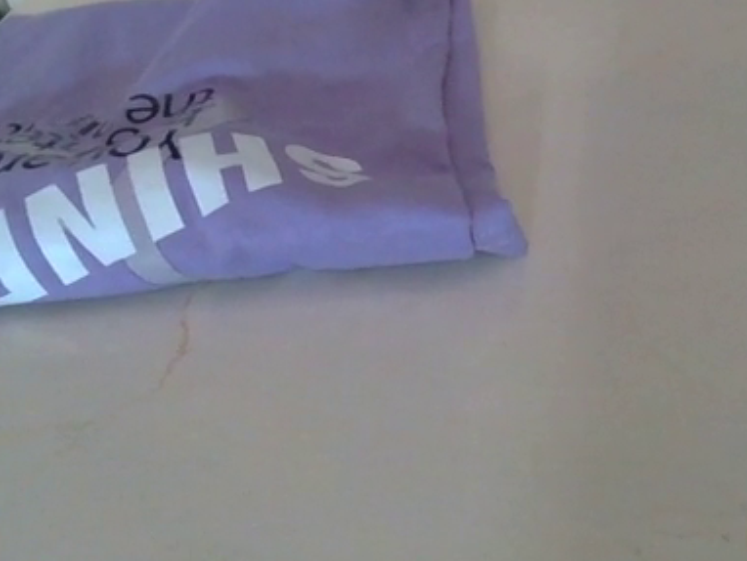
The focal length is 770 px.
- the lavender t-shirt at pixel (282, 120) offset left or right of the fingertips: Left: 3 cm
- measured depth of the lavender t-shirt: 26 cm
